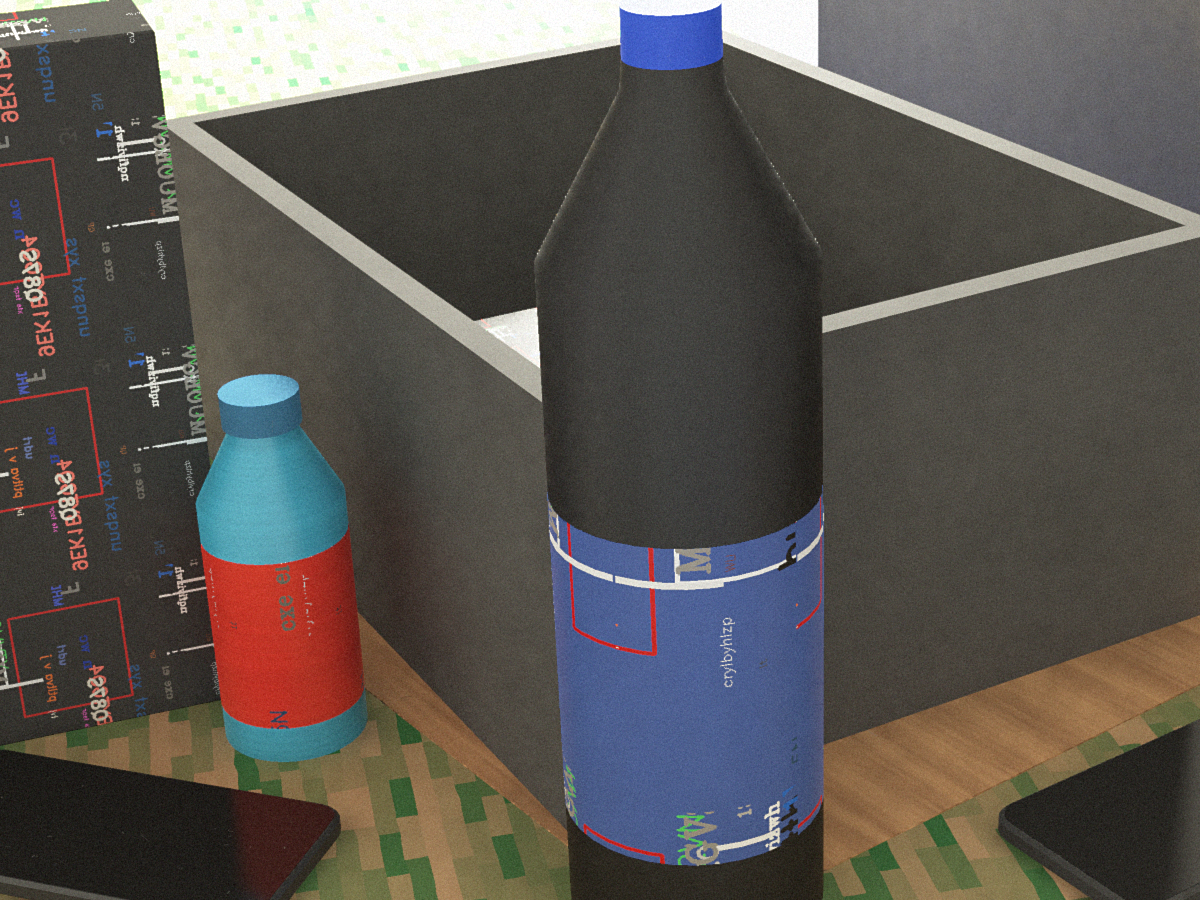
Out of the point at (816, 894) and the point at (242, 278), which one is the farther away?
the point at (242, 278)
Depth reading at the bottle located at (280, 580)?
about 84.3 cm
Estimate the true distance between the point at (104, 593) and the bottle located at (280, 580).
about 8.5 cm
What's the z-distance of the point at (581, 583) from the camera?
about 70.8 cm
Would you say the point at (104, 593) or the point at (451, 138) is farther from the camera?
the point at (451, 138)
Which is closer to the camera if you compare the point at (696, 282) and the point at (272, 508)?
the point at (696, 282)
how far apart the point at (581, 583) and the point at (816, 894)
about 14.9 cm
